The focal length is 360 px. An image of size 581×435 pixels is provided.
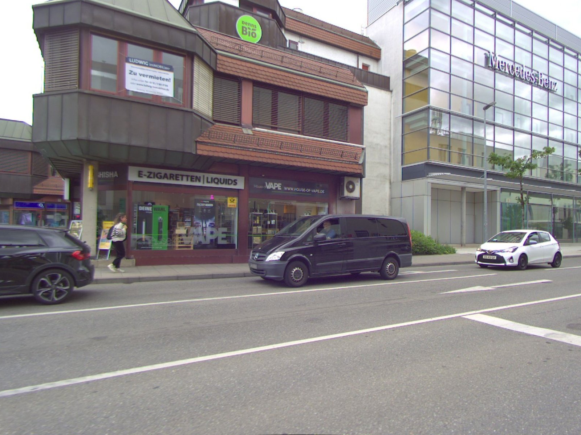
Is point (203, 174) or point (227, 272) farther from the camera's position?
point (203, 174)

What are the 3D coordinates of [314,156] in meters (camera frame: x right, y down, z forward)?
(0.96, -2.33, 14.16)

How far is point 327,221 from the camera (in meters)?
10.1

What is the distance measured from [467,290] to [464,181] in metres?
18.5

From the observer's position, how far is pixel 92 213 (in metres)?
11.6

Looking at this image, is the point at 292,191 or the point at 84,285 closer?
the point at 84,285

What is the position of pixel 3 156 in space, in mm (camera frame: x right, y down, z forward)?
(-21465, -4391, 27521)

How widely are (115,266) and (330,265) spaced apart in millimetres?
6232

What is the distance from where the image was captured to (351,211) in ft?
53.7

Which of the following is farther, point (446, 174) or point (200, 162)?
point (446, 174)

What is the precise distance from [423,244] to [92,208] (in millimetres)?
15719

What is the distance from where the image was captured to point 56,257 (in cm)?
689

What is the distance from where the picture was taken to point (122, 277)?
377 inches

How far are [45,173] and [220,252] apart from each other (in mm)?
23920

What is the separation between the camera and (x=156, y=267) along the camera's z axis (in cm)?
1134

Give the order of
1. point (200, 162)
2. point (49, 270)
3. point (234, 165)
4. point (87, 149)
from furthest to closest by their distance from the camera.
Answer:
point (234, 165)
point (200, 162)
point (87, 149)
point (49, 270)

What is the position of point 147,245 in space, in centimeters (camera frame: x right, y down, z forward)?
(-491, 94, 1246)

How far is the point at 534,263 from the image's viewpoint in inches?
594

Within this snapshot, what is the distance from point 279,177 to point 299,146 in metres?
1.45

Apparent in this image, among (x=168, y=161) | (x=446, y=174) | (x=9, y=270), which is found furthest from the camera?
(x=446, y=174)

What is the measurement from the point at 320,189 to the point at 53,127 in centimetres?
965

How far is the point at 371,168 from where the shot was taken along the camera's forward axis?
81.2 ft

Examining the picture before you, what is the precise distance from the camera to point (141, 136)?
36.3 feet
